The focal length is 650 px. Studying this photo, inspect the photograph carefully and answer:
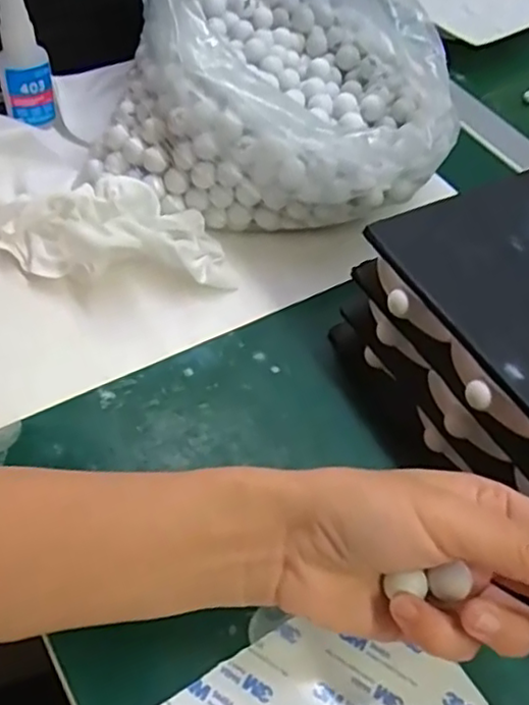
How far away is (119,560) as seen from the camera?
25.0 cm

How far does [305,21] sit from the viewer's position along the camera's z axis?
500 mm

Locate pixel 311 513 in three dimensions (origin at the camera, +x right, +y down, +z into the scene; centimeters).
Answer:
(1.7, 5.9, 23.7)

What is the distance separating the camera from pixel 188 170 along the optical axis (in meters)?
0.411

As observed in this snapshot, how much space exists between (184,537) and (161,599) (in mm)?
28

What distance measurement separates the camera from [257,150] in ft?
1.288

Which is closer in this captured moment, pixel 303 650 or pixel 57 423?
pixel 303 650

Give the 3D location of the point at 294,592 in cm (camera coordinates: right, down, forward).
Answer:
(1.1, 9.0, 24.2)

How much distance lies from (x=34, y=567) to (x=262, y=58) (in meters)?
0.360

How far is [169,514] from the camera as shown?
253mm

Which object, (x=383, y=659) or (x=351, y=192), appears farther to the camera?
(x=351, y=192)

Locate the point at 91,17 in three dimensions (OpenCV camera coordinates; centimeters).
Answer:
(-13.0, -24.9, 48.8)

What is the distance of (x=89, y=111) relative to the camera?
1.666ft

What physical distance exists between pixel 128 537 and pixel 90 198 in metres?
0.219

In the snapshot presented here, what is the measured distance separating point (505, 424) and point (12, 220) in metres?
0.297

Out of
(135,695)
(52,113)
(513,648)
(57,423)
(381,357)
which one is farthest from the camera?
(52,113)

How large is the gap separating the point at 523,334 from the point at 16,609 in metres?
0.250

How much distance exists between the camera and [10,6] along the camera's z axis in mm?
422

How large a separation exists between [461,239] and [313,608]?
0.645 feet

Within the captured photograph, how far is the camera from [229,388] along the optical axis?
0.370 metres

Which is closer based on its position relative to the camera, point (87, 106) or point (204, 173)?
point (204, 173)

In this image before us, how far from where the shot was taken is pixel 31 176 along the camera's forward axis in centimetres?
42.7

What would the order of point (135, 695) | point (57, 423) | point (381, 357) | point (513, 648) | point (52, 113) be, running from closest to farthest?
point (513, 648), point (135, 695), point (57, 423), point (381, 357), point (52, 113)
